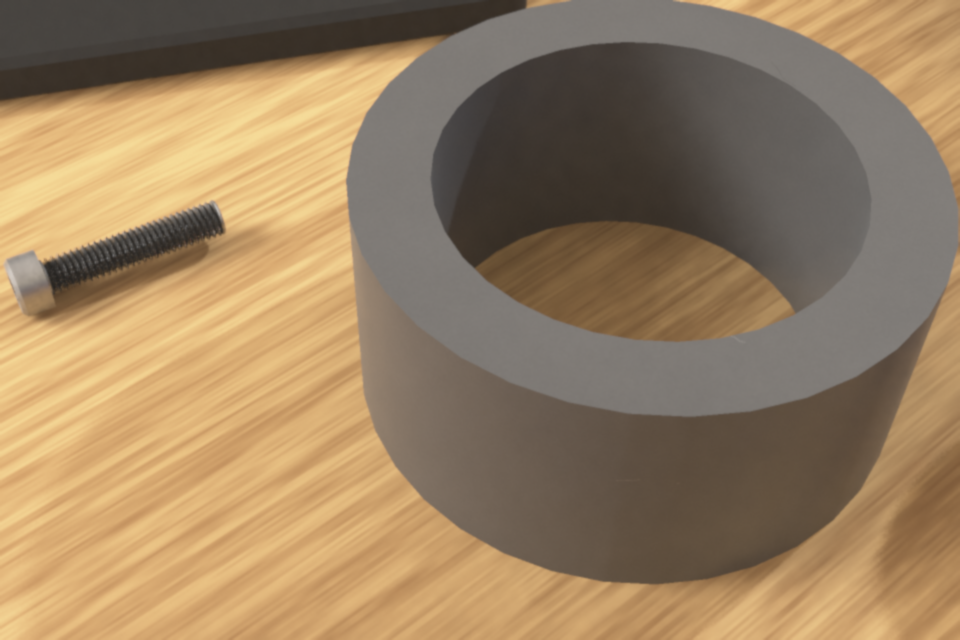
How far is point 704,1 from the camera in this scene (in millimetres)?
351

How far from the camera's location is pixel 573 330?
0.211m

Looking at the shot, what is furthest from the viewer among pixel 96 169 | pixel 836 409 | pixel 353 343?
pixel 96 169

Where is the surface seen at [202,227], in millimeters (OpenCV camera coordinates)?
(-58, -19, 283)

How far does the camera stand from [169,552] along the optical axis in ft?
0.785

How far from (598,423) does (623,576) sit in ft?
0.141

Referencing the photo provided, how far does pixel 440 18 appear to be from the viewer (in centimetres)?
33.3

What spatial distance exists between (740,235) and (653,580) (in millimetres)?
84

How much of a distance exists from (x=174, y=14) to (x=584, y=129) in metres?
0.112

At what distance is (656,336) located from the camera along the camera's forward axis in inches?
10.79

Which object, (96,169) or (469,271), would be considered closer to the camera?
(469,271)

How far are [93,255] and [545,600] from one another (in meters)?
0.117

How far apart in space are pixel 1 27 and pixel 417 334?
0.165m

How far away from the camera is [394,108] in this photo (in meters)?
0.246

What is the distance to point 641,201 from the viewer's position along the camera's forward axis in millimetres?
291

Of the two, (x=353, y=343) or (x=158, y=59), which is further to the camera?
(x=158, y=59)

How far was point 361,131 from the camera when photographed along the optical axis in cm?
24.2

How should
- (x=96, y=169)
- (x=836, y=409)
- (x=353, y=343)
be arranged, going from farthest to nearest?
(x=96, y=169) → (x=353, y=343) → (x=836, y=409)

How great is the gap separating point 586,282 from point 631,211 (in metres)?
0.021

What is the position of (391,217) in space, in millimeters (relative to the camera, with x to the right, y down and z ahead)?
(-15, -17, 227)

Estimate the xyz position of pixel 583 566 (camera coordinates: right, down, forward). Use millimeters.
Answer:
(18, 43, 234)

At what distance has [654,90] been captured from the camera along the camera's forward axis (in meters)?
0.269
